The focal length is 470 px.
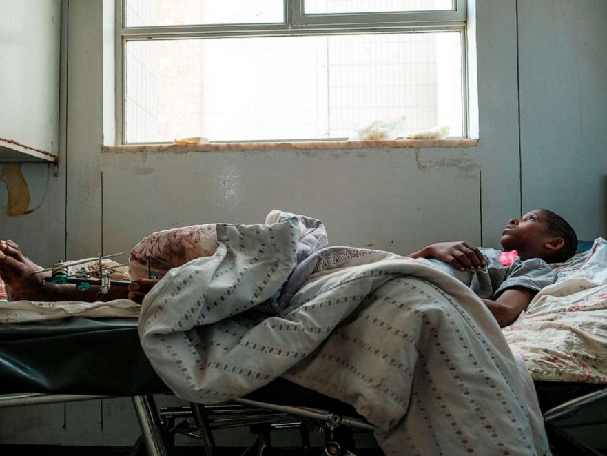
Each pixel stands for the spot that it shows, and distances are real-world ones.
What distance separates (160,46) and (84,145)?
1.95 ft

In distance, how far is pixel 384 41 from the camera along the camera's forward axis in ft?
6.89

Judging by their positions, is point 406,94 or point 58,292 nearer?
point 58,292

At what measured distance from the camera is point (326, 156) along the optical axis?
188 centimetres

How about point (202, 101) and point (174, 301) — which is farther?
point (202, 101)

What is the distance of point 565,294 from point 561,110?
3.32 feet

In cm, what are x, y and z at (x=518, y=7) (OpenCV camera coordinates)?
(87, -89, 190)

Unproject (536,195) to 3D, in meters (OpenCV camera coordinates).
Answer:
(0.93, -0.13, 1.87)

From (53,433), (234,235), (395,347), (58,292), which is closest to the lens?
(395,347)

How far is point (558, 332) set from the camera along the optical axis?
0.98m

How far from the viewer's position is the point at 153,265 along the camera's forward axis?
1019 mm

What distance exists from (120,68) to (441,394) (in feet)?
6.42

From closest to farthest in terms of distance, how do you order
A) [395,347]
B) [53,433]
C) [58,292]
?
[395,347], [58,292], [53,433]

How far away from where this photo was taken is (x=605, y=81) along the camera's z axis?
1.89 meters

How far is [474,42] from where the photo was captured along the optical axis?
1.92 metres

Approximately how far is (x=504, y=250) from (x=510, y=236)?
69 millimetres

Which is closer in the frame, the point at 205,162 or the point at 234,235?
the point at 234,235

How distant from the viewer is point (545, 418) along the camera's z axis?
0.84 m

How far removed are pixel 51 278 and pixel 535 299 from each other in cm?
113

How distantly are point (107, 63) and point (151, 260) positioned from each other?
1.33 m

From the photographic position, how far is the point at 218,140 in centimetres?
211

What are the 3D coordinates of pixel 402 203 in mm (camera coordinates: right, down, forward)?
(392, -96, 1871)

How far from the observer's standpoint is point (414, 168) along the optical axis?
1.87 m
